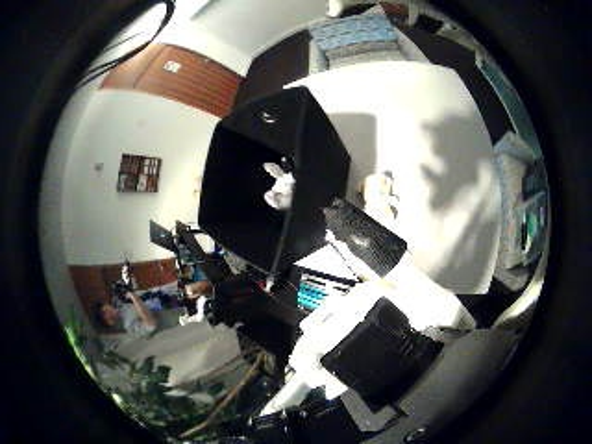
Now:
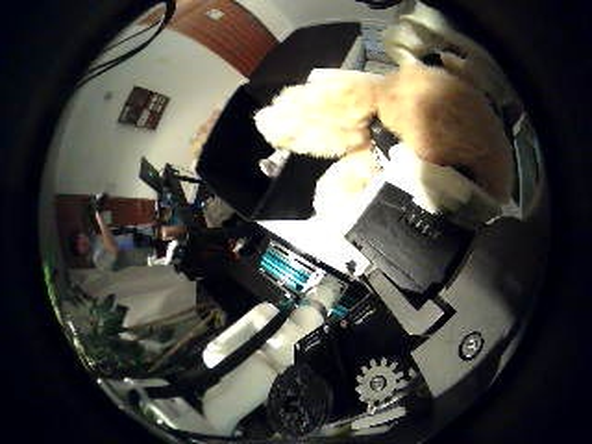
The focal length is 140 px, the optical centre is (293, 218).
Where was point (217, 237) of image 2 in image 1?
[245, 281]
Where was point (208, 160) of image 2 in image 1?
[206, 208]
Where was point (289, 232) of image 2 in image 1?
[317, 262]
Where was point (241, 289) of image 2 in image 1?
[284, 325]
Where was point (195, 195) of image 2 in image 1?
[212, 244]
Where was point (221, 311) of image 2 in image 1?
[268, 354]
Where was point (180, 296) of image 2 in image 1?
[222, 348]
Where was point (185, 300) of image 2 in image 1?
[228, 350]
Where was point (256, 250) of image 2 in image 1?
[288, 284]
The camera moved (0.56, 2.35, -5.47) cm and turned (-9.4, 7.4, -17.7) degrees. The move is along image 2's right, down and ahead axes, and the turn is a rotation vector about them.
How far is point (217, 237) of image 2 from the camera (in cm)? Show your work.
In image 1: (245, 281)
Lens distortion: too large to triangulate
Depth ≈ 93.4 cm
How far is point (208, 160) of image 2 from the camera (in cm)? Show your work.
In image 1: (206, 208)
Lens distortion: too large to triangulate
Depth ≈ 34.8 cm
